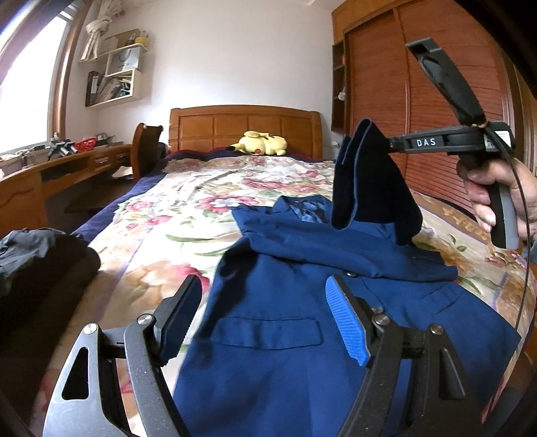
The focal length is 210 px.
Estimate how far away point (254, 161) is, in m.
1.485
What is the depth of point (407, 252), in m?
0.372
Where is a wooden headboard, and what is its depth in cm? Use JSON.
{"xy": [202, 128], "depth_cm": 163.8}
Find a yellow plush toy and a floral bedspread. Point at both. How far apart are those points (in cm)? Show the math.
Yellow plush toy: at (256, 143), depth ≈ 156.8 cm
Floral bedspread: at (174, 231), depth ≈ 47.4 cm
Difference across the image ≈ 69.1 cm
Depth difference = 156.8 − 47.4 = 109.4 cm
Distance = √(difference across the image² + depth difference²) = √(69.1² + 109.4²) = 129.4 cm
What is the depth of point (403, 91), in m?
0.865
